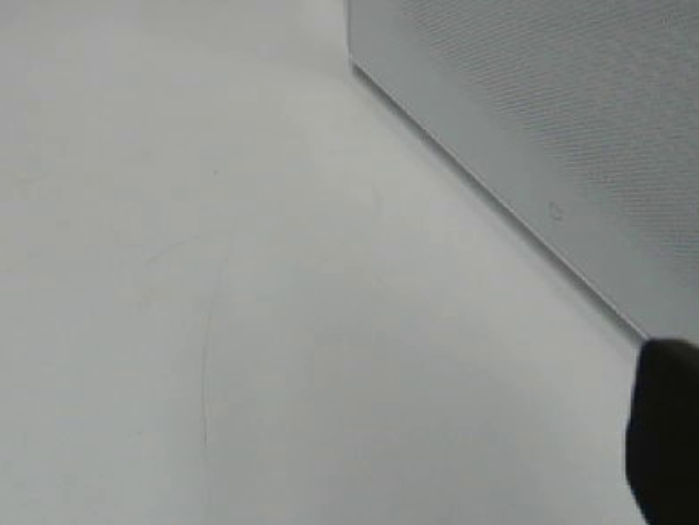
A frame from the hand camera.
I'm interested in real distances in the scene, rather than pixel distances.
> Find the distance between point (185,391) and point (184,195). Answer in a sentence.
That's roughly 123mm.
> How far away does point (185,391) sit from the point where this was shot? Tell me briefly.
406mm.
> From this vantage point, how far off is point (387,72)? Answer in a sentence.
I'd say 510mm.
> From the camera's point of view, which is nearer: point (498,326) or point (216,101)? Answer in a sentence.
The nearer one is point (498,326).
> Not the pixel distance, the real one: how far is point (498,326) from point (216,101)? Tell me briefly.
Somewhere around 220mm.
> What is the Euclidean distance between point (511,266) and point (221,275)? Answer in a sentence.
It's about 145mm.
> Distance of point (184,195) from the lens? Tell me briefly.
Approximately 481mm.
